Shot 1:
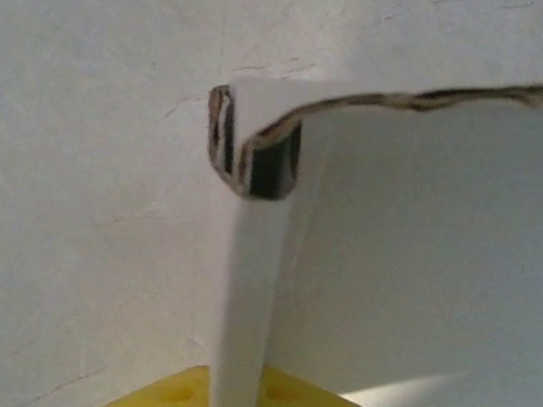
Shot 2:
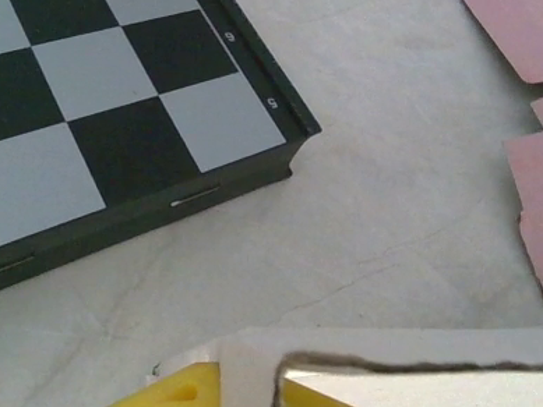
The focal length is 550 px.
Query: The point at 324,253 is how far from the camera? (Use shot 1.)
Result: 5.1 inches
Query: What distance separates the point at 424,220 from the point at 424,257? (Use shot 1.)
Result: 0.3 inches
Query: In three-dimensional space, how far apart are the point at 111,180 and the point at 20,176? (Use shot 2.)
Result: 1.3 inches
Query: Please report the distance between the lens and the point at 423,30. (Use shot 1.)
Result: 5.7 inches
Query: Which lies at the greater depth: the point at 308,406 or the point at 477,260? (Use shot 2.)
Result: the point at 477,260
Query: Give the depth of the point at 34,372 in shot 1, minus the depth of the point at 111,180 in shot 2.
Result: -3.2 inches
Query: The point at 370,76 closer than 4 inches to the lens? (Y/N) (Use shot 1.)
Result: N
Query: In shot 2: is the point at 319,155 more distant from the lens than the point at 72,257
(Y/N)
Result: Y
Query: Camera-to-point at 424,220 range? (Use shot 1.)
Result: 5.3 inches
